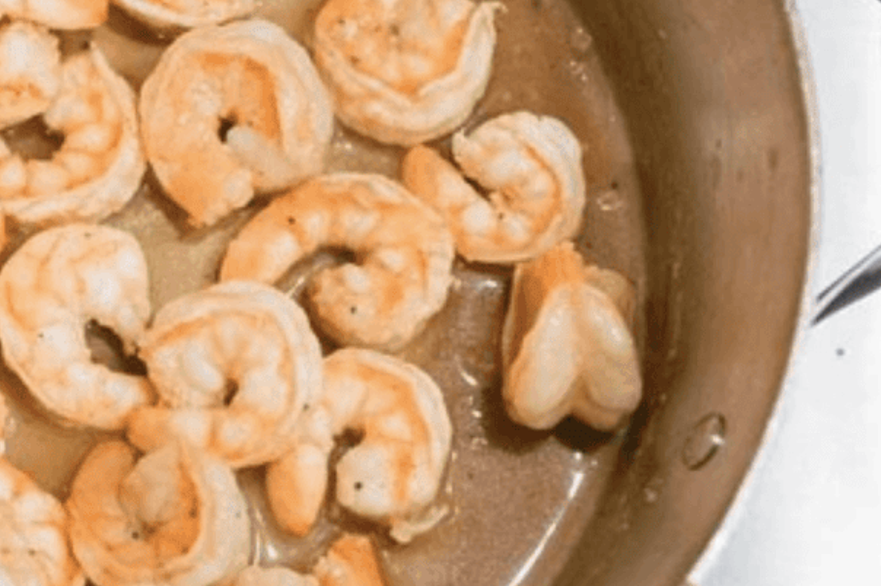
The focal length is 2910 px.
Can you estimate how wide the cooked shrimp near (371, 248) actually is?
about 4.7 cm
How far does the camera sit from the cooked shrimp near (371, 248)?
about 64.4 cm
